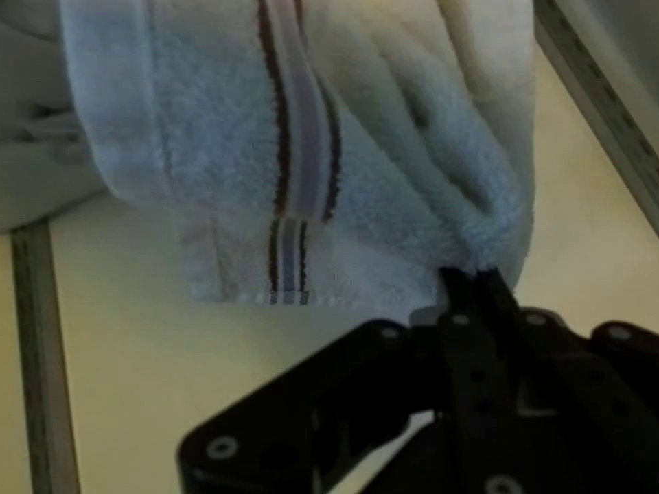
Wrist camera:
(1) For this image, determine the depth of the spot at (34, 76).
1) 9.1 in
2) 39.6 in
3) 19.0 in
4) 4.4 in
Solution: 3
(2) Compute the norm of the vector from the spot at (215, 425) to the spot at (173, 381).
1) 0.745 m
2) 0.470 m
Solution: 2
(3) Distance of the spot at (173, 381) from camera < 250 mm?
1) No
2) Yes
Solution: 1
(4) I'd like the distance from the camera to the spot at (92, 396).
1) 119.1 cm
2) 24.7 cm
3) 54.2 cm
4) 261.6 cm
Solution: 3
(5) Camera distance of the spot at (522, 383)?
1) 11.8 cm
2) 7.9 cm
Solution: 1
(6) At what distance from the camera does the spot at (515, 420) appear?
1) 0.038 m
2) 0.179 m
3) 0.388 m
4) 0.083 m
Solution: 4
